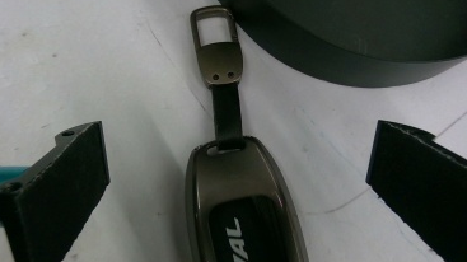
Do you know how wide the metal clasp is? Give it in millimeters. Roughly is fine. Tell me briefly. 19mm
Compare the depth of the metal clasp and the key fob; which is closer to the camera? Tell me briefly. The key fob, I think.
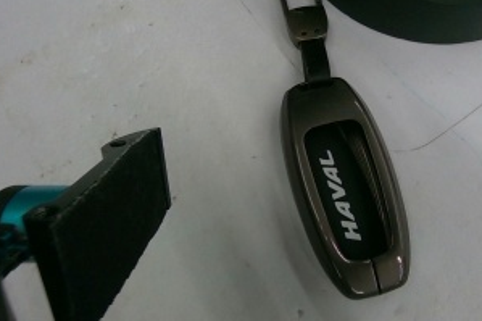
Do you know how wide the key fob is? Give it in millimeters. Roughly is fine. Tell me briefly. 39mm
